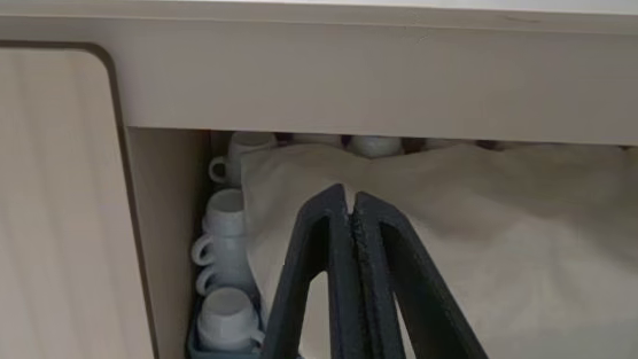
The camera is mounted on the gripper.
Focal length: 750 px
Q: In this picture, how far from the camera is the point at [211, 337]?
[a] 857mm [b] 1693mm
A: a
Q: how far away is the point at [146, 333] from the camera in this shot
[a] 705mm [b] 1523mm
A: a
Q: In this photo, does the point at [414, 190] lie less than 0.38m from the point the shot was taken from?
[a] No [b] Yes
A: a
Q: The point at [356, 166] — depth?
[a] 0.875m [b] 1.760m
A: a
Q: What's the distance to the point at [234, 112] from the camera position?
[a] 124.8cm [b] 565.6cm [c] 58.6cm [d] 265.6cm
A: c
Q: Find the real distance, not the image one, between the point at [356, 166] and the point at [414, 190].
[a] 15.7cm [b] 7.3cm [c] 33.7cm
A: b
